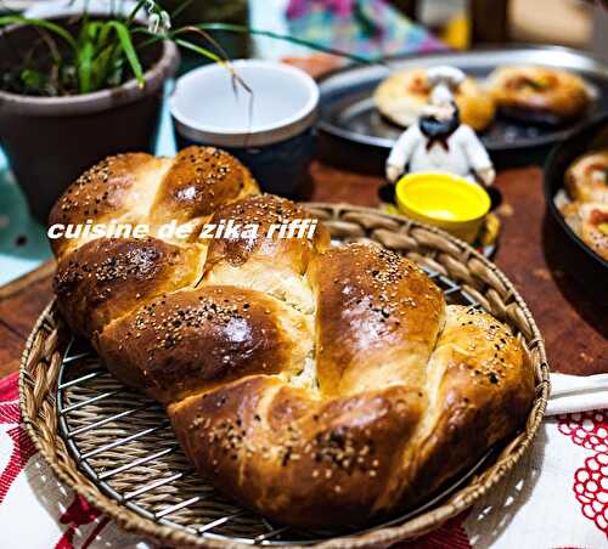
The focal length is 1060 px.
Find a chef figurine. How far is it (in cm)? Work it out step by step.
Location: (440, 136)
Endpoints: (440, 67), (442, 171)
Size in pixels = √((442 − 440)² + (171 − 67)²) = 104 px
Real size ≈ 7.6 cm
Distance = focal length × real size / size in pixels = 1060 × 7.6 / 104 = 77.5 cm
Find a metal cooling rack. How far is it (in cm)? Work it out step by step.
Location: (159, 462)
Endpoints: (61, 433), (448, 494)
Size in pixels = √((448 − 61)² + (494 − 433)²) = 392 px
Real size ≈ 22.8 cm
Distance = focal length × real size / size in pixels = 1060 × 22.8 / 392 = 61.7 cm
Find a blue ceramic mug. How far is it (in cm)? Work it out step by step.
Location: (252, 118)
Endpoints: (176, 83), (313, 148)
Size in pixels = √((313 − 176)² + (148 − 83)²) = 152 px
Real size ≈ 11.4 cm
Distance = focal length × real size / size in pixels = 1060 × 11.4 / 152 = 79.5 cm
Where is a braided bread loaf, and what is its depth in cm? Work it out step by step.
Location: (285, 344)
Endpoints: (51, 213), (478, 457)
Size in pixels = √((478 − 51)² + (457 − 213)²) = 492 px
Real size ≈ 27.8 cm
Distance = focal length × real size / size in pixels = 1060 × 27.8 / 492 = 59.9 cm
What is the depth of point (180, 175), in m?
0.680
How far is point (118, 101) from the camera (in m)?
0.732
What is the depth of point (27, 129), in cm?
73.2
